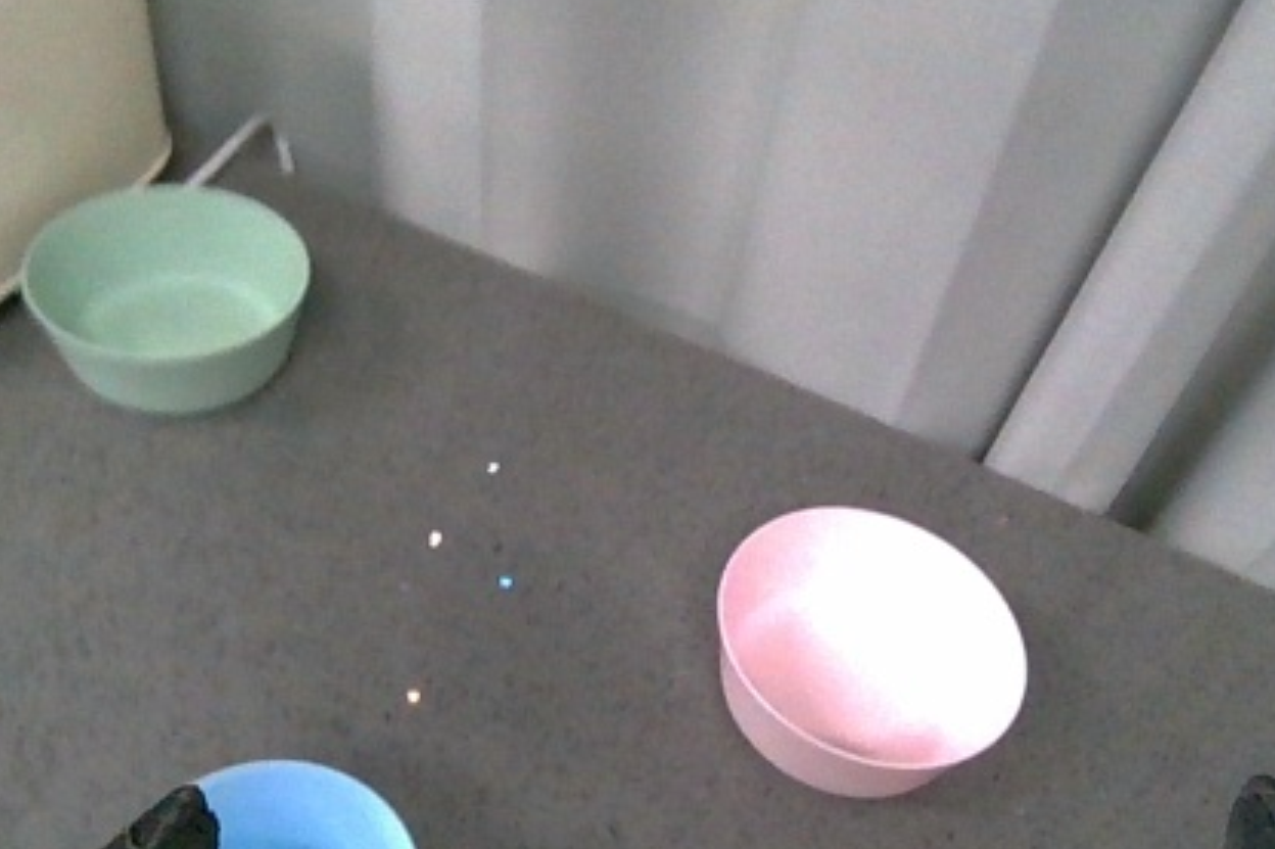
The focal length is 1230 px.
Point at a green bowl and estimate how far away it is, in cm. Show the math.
Location: (163, 289)
Edges: (26, 298), (301, 298)
Size in the image = 301 - 26 = 275 px
Real size: about 11.5 cm
Distance from the camera = focal length * real size / size in the image = 1230 * 11.5 / 275 = 51.4 cm
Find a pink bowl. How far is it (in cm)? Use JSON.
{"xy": [871, 651], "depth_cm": 50.0}
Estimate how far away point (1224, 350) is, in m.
0.518
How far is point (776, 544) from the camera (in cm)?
48.4
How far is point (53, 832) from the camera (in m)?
0.401
